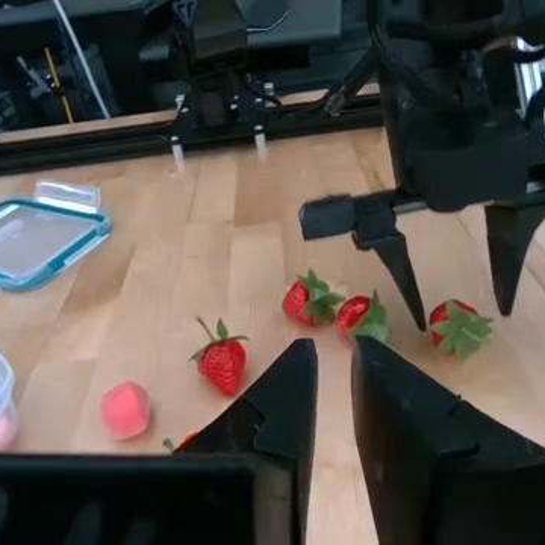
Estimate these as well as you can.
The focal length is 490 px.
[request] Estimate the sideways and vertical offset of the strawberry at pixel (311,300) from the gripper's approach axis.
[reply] 0.5 centimetres to the right and 7.5 centimetres down
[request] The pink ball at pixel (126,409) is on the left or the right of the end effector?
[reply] left
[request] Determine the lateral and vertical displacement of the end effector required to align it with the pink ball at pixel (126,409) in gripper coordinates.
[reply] 10.5 centimetres to the left and 11.4 centimetres down
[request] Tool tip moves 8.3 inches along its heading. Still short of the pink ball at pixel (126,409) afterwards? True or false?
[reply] false
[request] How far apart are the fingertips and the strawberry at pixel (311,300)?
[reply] 23.0 centimetres
